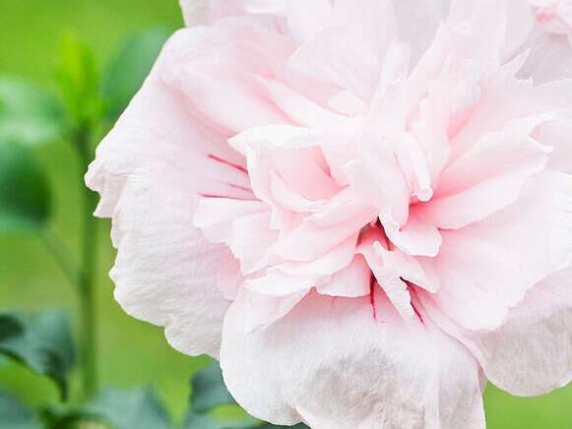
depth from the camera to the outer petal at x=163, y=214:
11 in.
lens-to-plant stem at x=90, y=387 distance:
17 in.
